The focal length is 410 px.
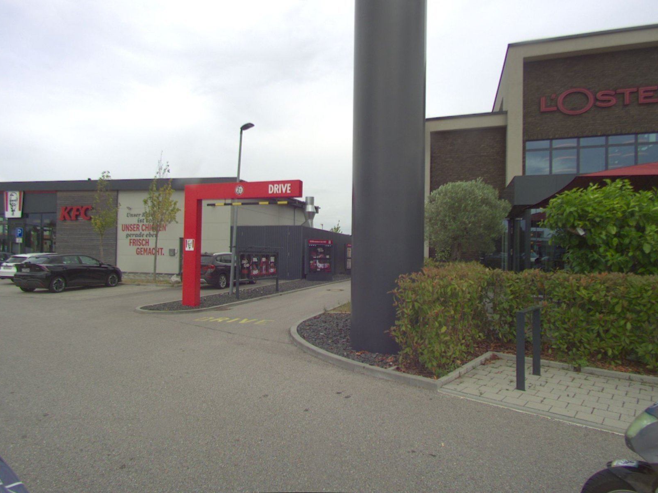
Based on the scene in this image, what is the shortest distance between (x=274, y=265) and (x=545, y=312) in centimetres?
1136

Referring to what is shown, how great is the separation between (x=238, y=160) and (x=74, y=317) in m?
7.91

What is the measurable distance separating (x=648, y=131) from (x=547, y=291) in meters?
14.1

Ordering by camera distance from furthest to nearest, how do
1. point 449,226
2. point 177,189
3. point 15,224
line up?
point 15,224, point 177,189, point 449,226

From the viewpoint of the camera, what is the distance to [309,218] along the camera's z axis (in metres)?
32.9

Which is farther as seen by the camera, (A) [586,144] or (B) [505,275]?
(A) [586,144]

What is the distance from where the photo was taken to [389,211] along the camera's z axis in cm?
638

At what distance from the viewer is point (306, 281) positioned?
72.9 ft

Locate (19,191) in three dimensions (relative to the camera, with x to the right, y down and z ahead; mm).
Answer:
(-22580, -3926, 28758)

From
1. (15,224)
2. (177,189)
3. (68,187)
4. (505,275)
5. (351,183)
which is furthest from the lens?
(15,224)

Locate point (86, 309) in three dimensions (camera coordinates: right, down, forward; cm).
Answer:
(-661, 166, 1085)

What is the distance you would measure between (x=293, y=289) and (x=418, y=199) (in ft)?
36.8

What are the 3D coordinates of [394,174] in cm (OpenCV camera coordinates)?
(101, -107, 639)

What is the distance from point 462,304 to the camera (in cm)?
504

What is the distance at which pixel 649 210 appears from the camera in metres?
5.86

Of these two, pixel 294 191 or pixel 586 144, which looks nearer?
pixel 294 191

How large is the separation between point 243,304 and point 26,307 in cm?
615

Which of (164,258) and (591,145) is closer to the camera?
(591,145)

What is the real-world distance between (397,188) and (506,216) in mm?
4717

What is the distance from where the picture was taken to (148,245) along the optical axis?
25.7m

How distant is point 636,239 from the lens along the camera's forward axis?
568 cm

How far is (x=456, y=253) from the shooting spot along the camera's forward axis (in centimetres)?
1032

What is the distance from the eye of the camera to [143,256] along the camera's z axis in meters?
25.8
